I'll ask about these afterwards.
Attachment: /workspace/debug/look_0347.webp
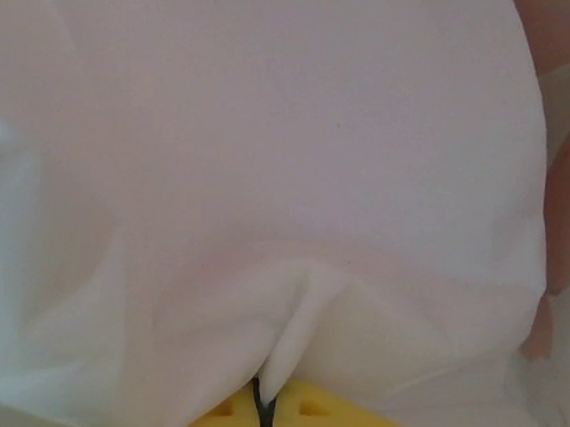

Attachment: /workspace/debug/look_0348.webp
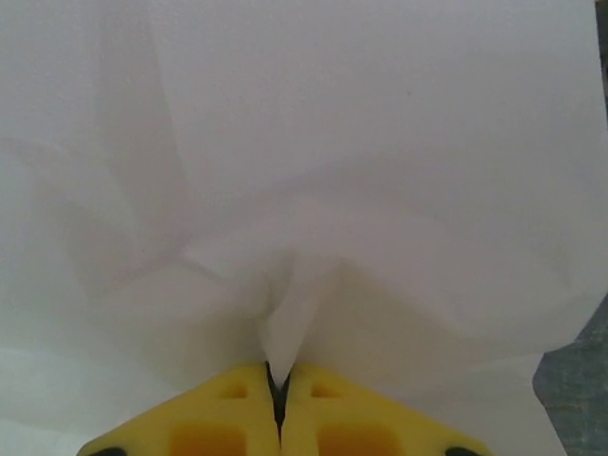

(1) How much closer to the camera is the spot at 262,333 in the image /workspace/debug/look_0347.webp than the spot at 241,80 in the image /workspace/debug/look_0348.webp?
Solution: 0.8 in
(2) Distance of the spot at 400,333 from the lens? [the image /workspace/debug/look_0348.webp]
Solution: 4.2 in
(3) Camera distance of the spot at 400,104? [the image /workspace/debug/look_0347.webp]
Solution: 4.1 in
